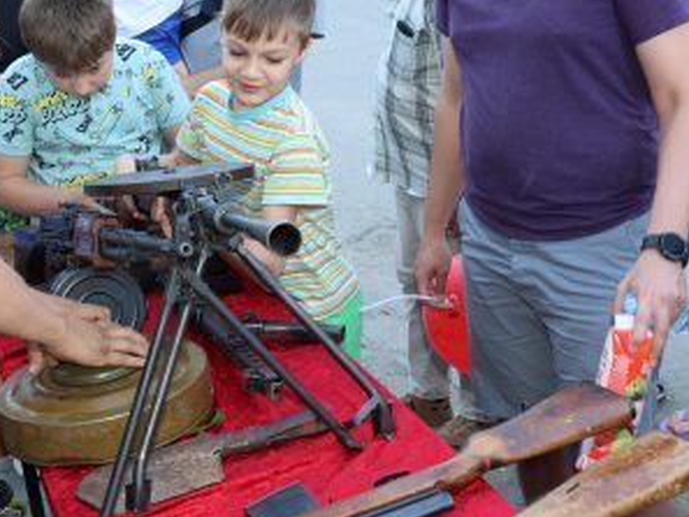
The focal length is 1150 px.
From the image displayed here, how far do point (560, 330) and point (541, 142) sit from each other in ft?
1.42

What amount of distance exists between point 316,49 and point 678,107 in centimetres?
816

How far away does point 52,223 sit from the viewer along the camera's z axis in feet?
8.91

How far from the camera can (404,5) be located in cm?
362

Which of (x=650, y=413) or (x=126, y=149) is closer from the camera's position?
(x=650, y=413)

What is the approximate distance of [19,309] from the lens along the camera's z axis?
2053 mm

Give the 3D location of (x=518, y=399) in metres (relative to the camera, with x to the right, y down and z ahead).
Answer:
(0.43, 0.35, 2.83)

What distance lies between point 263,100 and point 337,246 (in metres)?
0.43

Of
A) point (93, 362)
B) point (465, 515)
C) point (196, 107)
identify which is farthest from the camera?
point (196, 107)

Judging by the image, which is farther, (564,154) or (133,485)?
(564,154)

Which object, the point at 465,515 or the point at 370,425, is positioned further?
the point at 370,425

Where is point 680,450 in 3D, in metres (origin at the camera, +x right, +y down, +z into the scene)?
(0.50, 0.29, 1.71)

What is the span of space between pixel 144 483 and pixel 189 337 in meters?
0.63

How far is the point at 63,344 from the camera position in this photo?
214 centimetres

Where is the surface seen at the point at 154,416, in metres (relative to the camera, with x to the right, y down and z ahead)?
(-0.32, 0.27, 2.00)

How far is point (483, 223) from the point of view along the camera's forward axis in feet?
8.86

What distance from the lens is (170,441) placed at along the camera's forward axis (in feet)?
7.17

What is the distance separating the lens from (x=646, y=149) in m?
2.46

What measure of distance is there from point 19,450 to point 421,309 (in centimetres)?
200

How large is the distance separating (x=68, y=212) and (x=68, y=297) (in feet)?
0.95

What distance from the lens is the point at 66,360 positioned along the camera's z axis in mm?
2187

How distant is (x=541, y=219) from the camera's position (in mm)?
2531

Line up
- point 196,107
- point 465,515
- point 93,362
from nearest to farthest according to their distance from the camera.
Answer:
point 465,515 < point 93,362 < point 196,107
